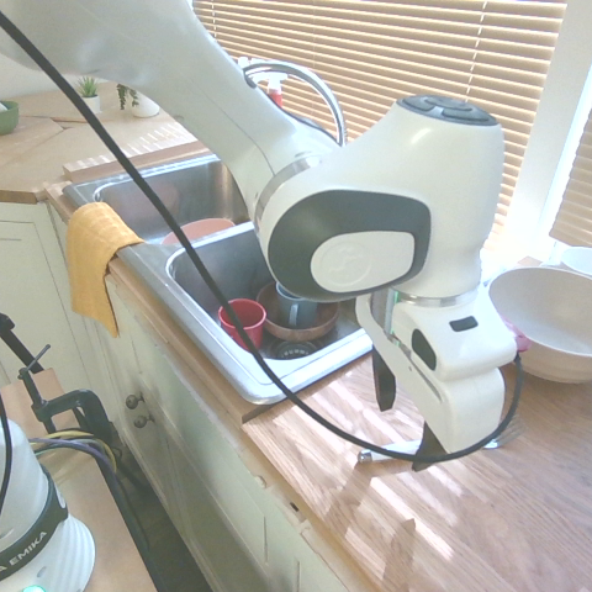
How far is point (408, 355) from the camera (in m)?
0.431
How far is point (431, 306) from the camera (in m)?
0.369
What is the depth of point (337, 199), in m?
0.298
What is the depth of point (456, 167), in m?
0.308
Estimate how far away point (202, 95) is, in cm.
34.8
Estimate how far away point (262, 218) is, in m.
0.339
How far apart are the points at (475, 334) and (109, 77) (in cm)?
30.2
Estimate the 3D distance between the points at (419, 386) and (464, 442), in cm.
5.9
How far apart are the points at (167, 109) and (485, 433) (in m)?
0.342
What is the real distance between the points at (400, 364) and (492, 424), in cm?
9.8
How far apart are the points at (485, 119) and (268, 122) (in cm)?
16.0
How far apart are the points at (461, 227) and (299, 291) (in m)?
0.119
